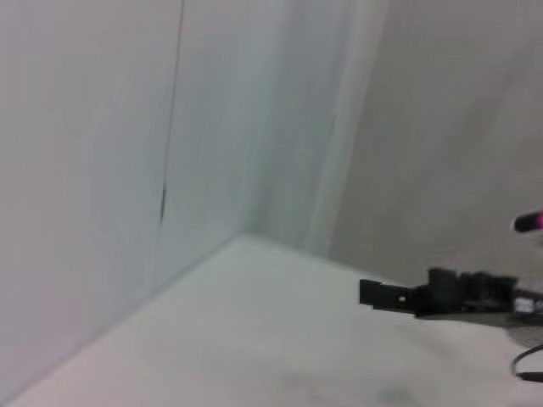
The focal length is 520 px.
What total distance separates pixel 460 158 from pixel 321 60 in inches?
20.44

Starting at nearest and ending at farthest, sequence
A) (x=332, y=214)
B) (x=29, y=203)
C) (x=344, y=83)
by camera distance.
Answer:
(x=29, y=203), (x=344, y=83), (x=332, y=214)

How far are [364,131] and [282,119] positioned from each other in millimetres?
490

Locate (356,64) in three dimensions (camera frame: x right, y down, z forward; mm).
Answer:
(186, -291, 1064)

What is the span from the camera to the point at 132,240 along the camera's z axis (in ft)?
1.777

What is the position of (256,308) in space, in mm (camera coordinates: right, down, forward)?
(-13, 142, 714)

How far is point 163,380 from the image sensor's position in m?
0.545

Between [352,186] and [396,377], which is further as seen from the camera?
[352,186]

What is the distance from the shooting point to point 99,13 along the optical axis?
15.66 inches

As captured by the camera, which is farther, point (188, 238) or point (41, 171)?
point (188, 238)

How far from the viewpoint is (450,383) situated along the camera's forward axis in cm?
62.4

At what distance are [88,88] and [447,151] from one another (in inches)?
39.17

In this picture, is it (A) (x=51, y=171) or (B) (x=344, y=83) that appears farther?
(B) (x=344, y=83)

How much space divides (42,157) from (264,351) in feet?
1.161

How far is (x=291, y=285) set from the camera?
31.51 inches

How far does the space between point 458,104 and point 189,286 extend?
0.808 meters

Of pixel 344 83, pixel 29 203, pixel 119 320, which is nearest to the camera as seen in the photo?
pixel 29 203

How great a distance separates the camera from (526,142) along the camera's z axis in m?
1.195

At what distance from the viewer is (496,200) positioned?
122.8 centimetres

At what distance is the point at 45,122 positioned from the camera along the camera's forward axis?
38.3 centimetres

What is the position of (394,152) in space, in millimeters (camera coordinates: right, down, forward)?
(311, -129, 1247)

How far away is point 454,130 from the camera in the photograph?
1.215m

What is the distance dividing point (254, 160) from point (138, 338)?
0.301m
